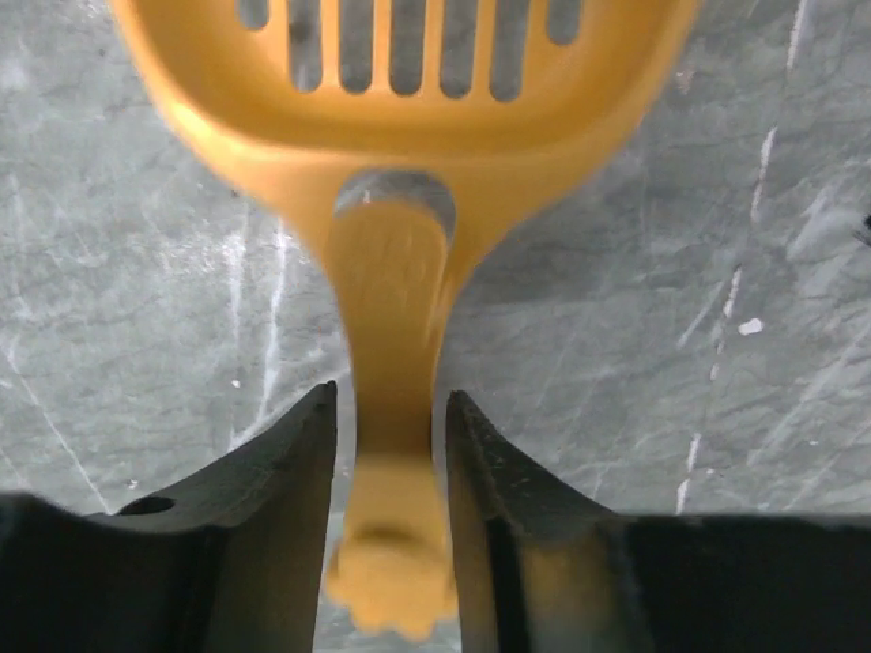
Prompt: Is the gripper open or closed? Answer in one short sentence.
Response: The gripper is open.

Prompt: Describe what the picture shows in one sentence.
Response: An orange-yellow slotted scoop lies on a grey surface, with its handle between two dark gripper fingers.

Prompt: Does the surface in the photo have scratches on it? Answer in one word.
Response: Yes

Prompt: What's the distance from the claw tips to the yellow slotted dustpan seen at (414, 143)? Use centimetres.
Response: about 6.2 cm

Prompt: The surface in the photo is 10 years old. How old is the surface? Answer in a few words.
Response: 10 years old

